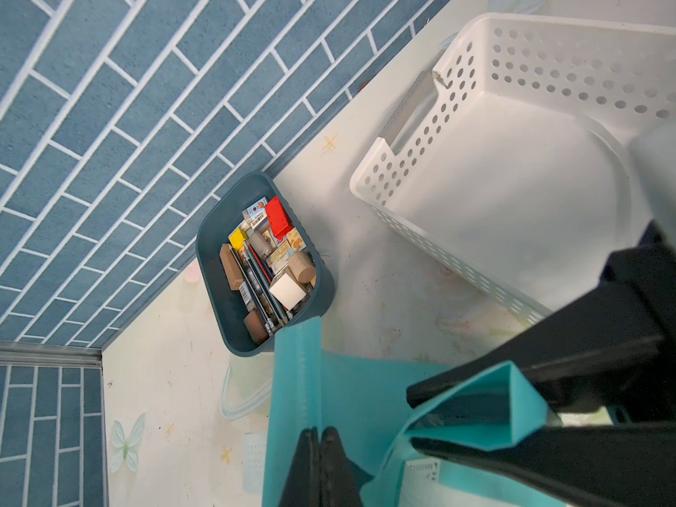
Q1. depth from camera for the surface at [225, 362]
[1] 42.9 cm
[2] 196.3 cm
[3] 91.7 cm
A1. 1

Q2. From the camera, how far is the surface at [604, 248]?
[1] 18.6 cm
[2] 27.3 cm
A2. 2

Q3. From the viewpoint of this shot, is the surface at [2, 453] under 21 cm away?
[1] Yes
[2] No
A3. 2

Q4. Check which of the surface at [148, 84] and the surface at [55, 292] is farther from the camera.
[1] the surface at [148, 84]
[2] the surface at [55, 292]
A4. 2

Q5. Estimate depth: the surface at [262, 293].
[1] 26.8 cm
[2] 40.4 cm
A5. 2

